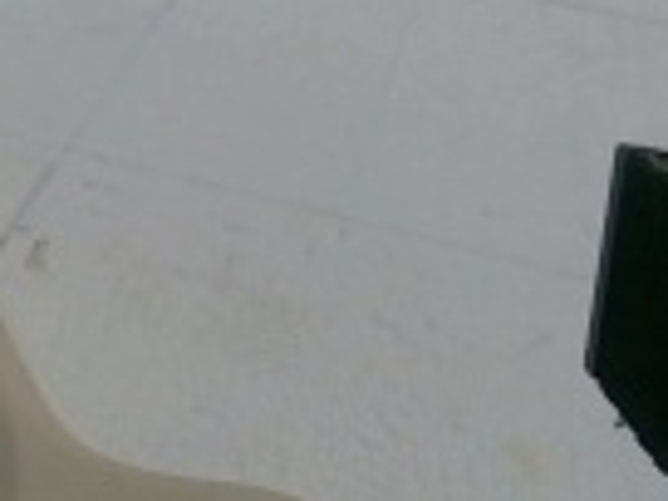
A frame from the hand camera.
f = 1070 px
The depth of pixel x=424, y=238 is 271 mm.
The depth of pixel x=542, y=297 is 261 mm.
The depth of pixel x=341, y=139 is 295 mm.
